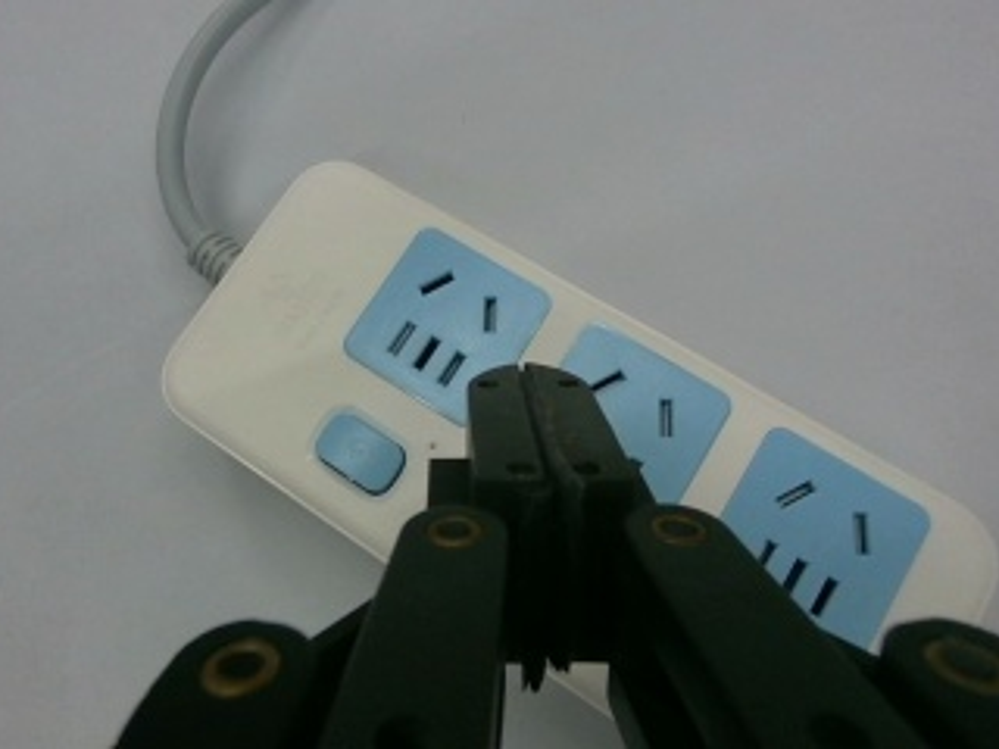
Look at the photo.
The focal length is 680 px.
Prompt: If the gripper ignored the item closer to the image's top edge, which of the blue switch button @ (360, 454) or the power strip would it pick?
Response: the blue switch button

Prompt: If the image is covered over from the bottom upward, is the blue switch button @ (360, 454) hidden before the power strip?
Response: yes

